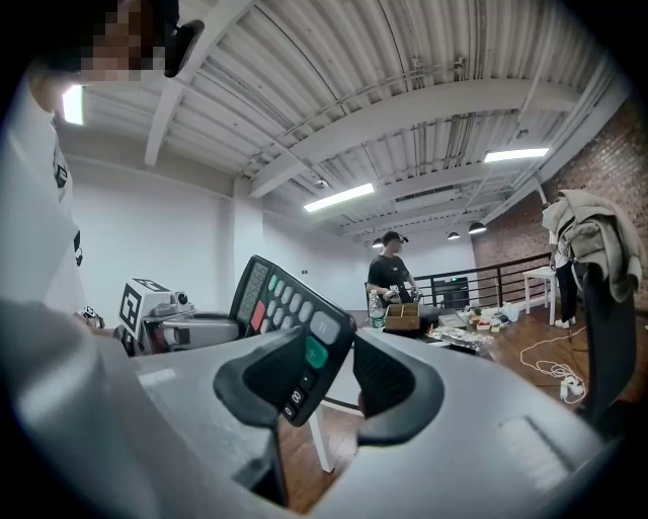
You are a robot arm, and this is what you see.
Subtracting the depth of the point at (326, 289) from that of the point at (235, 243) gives -7.2 feet.
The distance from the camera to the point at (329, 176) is 8.5 feet.
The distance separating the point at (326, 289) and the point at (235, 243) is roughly 9.2 feet.
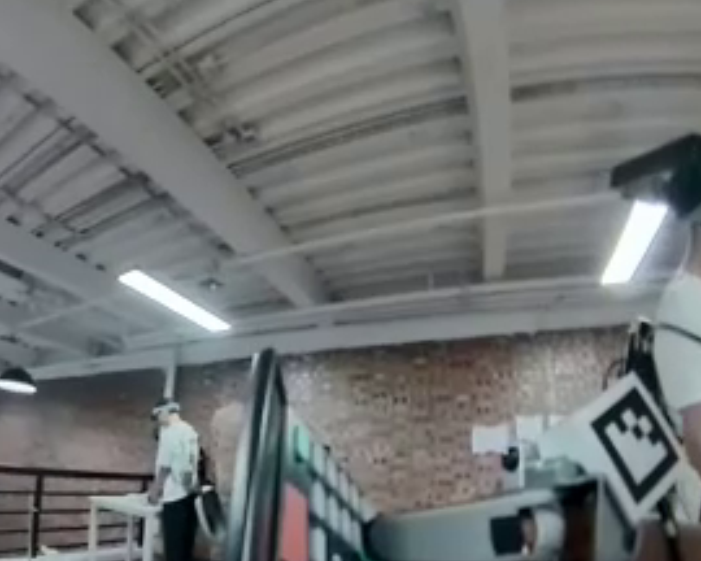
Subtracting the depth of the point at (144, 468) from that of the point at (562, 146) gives -4.1 feet.
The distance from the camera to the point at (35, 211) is 8.0 feet.
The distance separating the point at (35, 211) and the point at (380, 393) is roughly 11.0 feet.
